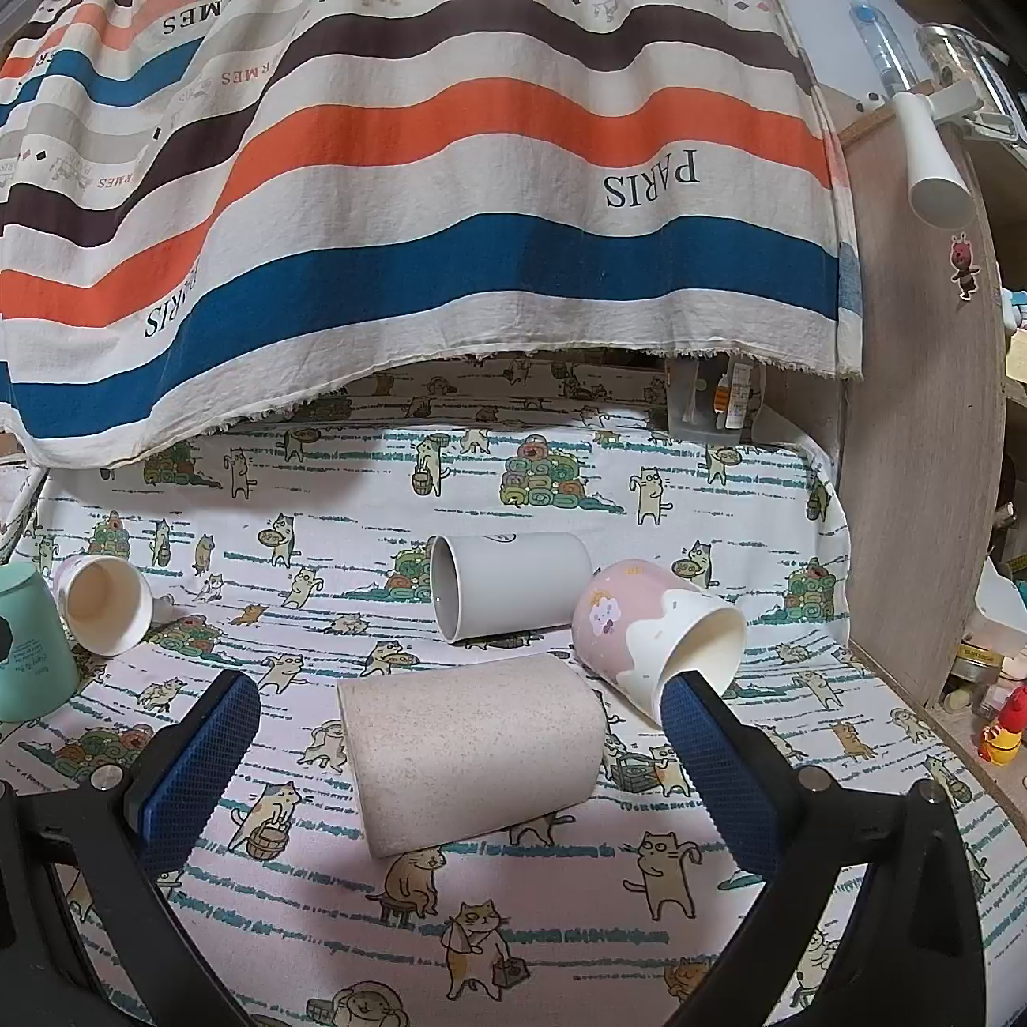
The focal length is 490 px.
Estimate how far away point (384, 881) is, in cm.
16.1
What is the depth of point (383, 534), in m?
0.447
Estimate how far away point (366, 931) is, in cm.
13.5
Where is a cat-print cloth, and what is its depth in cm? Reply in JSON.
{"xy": [284, 539], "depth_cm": 45.4}
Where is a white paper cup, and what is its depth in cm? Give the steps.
Position in the image: (490, 583)
Edge pixels: (510, 535), (513, 632)
Size in pixels = sqrt((513 - 510)^2 + (632 - 535)^2) = 97 px
True size ≈ 7.2 cm
Depth = focal length * true size / size in pixels = 490 * 7.2 / 97 = 36.4 cm
